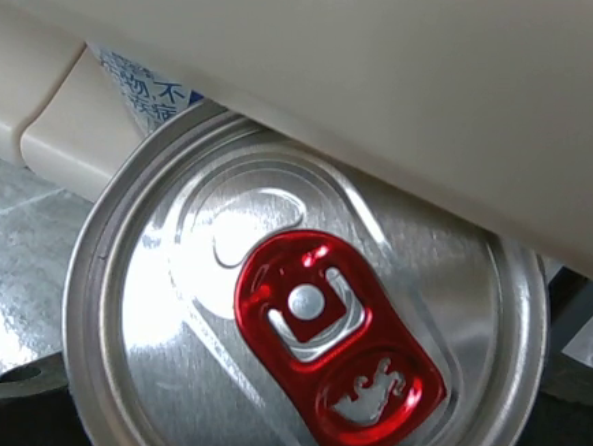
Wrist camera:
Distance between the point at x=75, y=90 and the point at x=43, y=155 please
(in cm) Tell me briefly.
Around 3.1 cm, point to point.
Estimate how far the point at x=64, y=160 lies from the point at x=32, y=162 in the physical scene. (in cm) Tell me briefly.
My estimate is 1.8 cm.
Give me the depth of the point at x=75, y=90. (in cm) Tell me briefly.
Around 24.0 cm.
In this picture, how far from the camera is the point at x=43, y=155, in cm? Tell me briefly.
Roughly 23.7 cm from the viewpoint.
